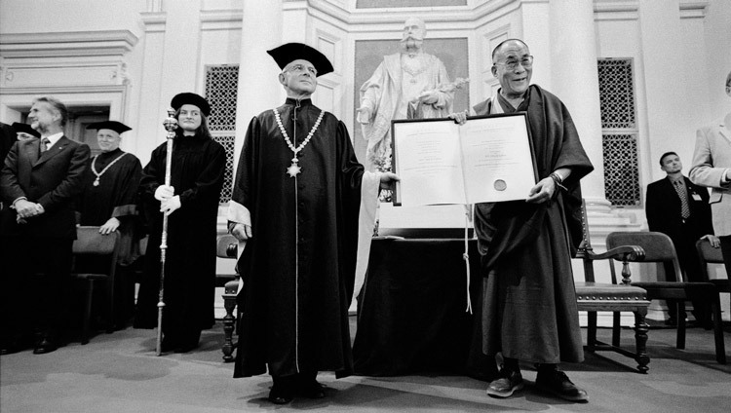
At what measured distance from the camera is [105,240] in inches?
178

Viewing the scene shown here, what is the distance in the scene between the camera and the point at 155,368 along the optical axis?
3.16 m

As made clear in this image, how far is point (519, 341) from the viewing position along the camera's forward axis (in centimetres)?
243

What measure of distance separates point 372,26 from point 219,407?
6.07 meters

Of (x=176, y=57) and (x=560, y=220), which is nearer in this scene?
(x=560, y=220)

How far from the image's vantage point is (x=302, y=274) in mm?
2502

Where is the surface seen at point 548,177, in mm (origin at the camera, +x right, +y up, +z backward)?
(910, 143, -2441)

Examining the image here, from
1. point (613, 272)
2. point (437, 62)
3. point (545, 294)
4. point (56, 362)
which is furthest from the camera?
point (437, 62)

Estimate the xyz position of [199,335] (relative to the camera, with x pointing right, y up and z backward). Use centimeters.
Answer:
(-136, -105, -400)

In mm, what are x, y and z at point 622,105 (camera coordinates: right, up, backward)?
(3493, 1372, -6672)

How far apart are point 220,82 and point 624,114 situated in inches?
221

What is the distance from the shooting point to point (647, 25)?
655cm

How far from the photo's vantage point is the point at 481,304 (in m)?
2.95

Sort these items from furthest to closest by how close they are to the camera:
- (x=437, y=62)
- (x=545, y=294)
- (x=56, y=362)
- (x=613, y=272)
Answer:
1. (x=437, y=62)
2. (x=613, y=272)
3. (x=56, y=362)
4. (x=545, y=294)

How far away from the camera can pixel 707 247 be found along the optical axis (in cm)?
418

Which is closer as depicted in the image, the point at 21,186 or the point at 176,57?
the point at 21,186

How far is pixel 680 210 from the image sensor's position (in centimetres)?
554

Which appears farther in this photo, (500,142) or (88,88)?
(88,88)

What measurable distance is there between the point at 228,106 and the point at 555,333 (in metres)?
5.82

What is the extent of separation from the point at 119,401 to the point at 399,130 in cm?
189

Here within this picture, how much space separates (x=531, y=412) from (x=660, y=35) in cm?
620

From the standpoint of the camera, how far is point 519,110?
106 inches

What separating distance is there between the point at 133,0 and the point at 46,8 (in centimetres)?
118
